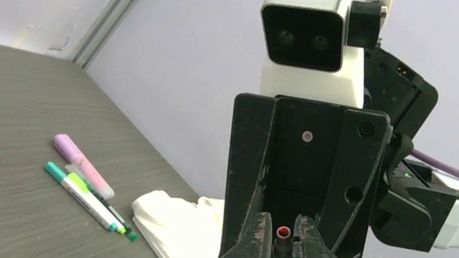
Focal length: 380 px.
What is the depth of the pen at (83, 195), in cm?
49.4
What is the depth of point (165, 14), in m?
0.763
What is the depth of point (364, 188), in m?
0.180
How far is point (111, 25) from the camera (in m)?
0.781
